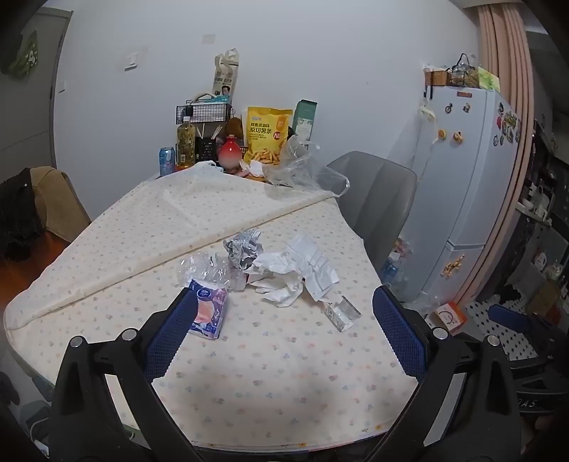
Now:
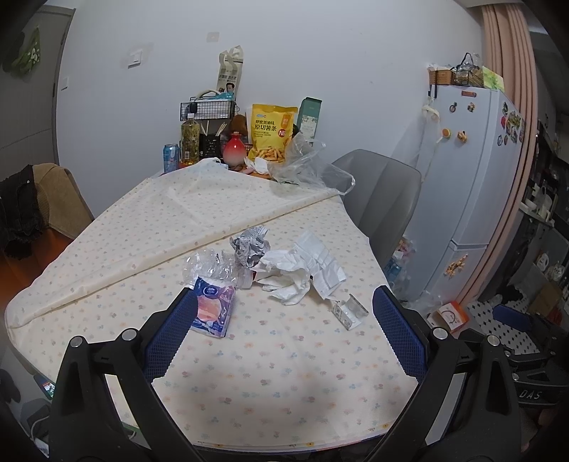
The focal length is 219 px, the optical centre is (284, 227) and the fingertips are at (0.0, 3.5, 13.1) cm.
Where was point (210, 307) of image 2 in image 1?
[204, 309]
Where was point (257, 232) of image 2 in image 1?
[250, 235]
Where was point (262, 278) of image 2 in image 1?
[255, 280]
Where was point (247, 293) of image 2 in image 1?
[240, 295]
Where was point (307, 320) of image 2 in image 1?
[300, 321]
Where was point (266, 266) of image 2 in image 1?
[258, 269]
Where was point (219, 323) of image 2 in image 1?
[212, 325]
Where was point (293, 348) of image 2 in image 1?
[286, 349]
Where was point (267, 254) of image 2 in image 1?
[260, 257]
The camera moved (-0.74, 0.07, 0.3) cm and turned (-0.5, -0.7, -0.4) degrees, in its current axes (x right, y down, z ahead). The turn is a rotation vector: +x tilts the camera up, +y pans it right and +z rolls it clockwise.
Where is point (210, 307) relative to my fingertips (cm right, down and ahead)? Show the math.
Same point in image 1: (204, 309)
Lens distortion: too large to triangulate
Depth ≈ 24.8 cm
Right of the camera ≈ -9.1 cm
Down from the camera ≈ 10.0 cm
Offset = (right, down, depth) − fingertips = (-9.1, 10.0, 24.8) − (0.0, 3.5, 13.1) = (-9.1, 6.5, 11.7) cm
Between the fingers? no
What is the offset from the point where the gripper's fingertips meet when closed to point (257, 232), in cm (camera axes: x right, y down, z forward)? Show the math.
Same point in image 1: (250, 235)
Lens distortion: small
Without the rotation = (250, 235) rotated by (0.5, 0.7, 0.4) degrees = (253, 233)
Parallax in x = 253 − 257 = -4 px, too small to triangulate
Depth ≈ 34.8 cm
Right of the camera = (x − centre x) × depth ÷ focal length = (257 − 284) × 34.8 ÷ 219 = -4.3 cm
Down from the camera = (y − centre y) × depth ÷ focal length = (232 − 227) × 34.8 ÷ 219 = 0.8 cm
Offset = (right, down, depth) − fingertips = (-4.3, 0.8, 34.8) − (0.0, 3.5, 13.1) = (-4.3, -2.7, 21.7) cm
Between the fingers? no
